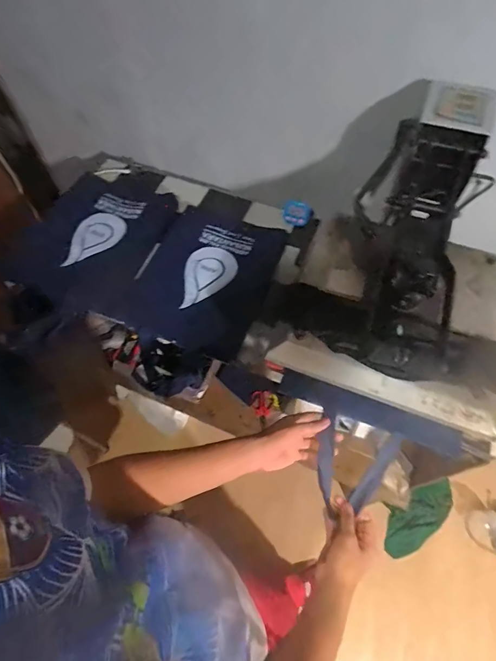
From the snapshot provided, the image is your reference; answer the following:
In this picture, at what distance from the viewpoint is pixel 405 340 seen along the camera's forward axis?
64.0 cm

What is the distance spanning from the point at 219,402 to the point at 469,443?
0.759 metres

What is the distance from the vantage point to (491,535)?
1.327 meters

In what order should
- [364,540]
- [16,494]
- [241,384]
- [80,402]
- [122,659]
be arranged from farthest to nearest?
[80,402] > [241,384] > [364,540] > [16,494] > [122,659]

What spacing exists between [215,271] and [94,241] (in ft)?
1.116

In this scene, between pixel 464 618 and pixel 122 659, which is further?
pixel 464 618

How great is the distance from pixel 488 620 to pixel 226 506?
965 millimetres

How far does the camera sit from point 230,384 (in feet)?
4.172

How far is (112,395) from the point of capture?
1416 millimetres

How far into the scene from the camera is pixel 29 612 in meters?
0.230

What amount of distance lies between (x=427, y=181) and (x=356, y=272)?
0.270 m

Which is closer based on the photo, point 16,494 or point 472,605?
point 16,494

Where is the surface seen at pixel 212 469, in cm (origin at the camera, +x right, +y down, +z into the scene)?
(-5.2, 20.4, 54.9)

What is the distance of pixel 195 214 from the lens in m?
1.055

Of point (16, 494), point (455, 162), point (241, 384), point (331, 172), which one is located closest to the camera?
point (16, 494)

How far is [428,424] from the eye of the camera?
24.14 inches

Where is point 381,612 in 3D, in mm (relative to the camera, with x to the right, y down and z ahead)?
(504, 1064, 1417)

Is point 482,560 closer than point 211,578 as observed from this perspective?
No

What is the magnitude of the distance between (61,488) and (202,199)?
90.8 cm

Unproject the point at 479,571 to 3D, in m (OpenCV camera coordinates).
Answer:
(0.814, 0.849, 1.320)

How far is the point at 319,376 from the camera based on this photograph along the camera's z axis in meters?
0.636

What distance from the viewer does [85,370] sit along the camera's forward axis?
132.7 centimetres

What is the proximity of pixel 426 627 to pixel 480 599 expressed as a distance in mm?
215
